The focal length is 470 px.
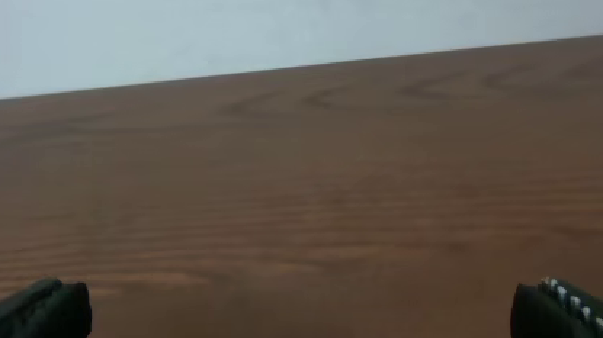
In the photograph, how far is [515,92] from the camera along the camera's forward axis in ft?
1.671

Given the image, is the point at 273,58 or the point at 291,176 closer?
the point at 291,176

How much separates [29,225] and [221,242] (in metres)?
0.168

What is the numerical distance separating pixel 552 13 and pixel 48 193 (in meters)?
0.620

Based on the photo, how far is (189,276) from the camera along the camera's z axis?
330 mm

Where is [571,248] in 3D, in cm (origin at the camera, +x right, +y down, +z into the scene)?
(18.3, 5.4, 32.1)

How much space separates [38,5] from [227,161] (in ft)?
1.064

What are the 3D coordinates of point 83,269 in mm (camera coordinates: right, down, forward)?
(-157, 72, 344)

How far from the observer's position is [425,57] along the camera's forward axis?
0.609m

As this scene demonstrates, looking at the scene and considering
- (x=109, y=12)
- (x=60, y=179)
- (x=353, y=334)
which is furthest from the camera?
(x=109, y=12)

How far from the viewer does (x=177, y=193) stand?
1.347 feet

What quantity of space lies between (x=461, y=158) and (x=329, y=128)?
0.436 feet

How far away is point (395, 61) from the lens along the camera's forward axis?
0.604m

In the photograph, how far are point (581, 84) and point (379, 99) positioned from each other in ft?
0.735

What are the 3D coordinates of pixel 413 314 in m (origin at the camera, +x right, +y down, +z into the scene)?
(0.068, 0.088, 0.291)

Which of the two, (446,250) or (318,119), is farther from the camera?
(318,119)

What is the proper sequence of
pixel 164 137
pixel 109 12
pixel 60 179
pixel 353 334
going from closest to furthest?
pixel 353 334
pixel 60 179
pixel 164 137
pixel 109 12

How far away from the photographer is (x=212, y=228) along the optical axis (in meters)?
0.369

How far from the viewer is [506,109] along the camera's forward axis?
482 mm

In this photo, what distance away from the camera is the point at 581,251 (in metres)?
0.319

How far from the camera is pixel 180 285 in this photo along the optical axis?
1.064ft

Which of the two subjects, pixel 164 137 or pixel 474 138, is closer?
pixel 474 138

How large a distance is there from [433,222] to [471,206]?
3.6 centimetres
